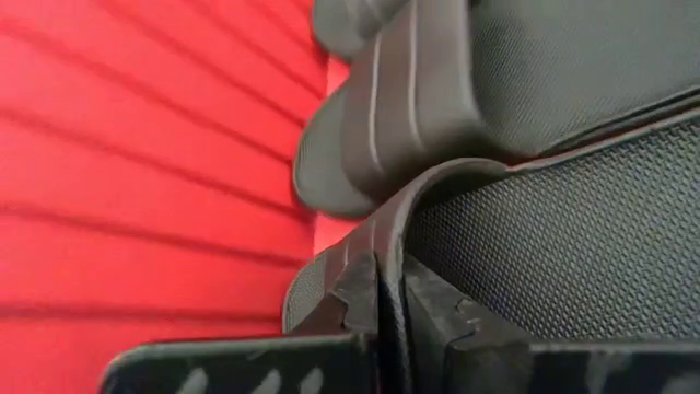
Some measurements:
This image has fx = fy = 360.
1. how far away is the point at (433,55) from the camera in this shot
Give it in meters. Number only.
0.142
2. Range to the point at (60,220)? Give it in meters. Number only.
0.131
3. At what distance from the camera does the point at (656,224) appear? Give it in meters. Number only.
0.116
